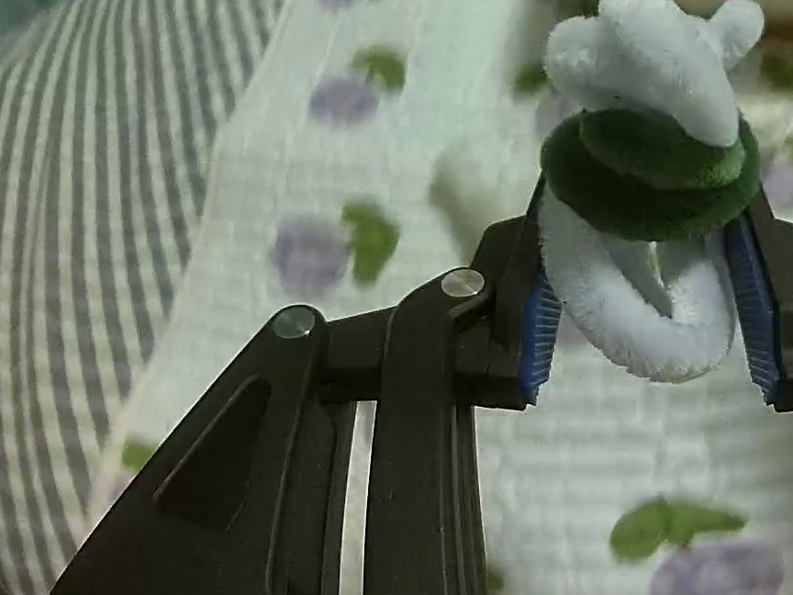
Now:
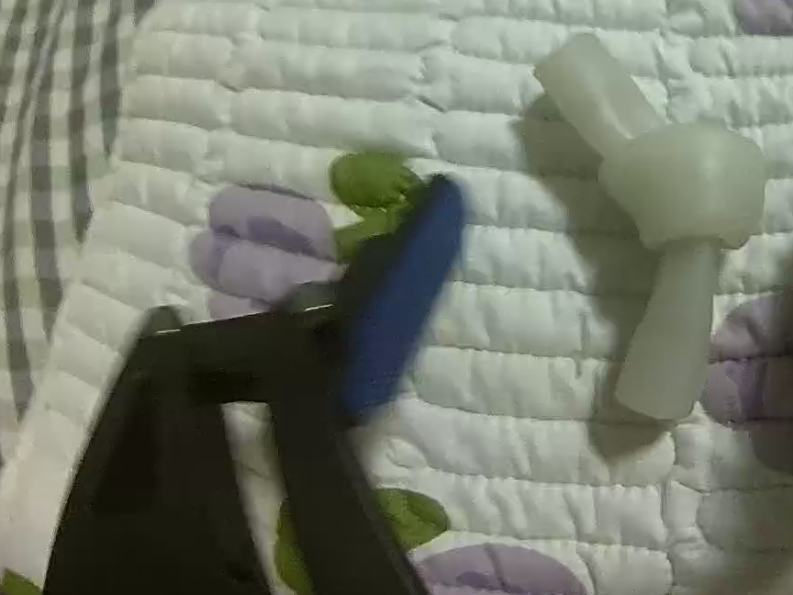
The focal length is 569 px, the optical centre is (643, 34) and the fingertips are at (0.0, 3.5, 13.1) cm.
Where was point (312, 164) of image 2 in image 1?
[332, 212]
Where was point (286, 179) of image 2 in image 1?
[318, 219]
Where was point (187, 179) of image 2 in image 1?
[261, 220]
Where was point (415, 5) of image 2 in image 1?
[378, 130]
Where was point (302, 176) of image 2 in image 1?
[327, 218]
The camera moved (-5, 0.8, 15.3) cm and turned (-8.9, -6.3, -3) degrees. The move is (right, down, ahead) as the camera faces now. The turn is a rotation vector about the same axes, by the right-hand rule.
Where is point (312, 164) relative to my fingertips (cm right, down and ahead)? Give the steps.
Same point in image 1: (332, 212)
Lens distortion: too large to triangulate
Depth by eye ≈ 12.1 cm
Right of the camera ≈ -8.2 cm
Down from the camera ≈ 3.2 cm
Offset = (right, down, depth) - fingertips = (-8.2, 3.2, 12.1) - (0.0, 3.5, 13.1) = (-8.2, -0.3, -1.0) cm
Between the fingers? no
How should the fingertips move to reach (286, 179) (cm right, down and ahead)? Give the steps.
Same point in image 1: (318, 219)
Lens distortion: too large to triangulate
Depth by eye ≈ 11.8 cm
Right of the camera ≈ -8.9 cm
Down from the camera ≈ 3.6 cm
Offset = (right, down, depth) - fingertips = (-8.9, 3.6, 11.8) - (0.0, 3.5, 13.1) = (-8.9, 0.1, -1.3) cm
Between the fingers? no
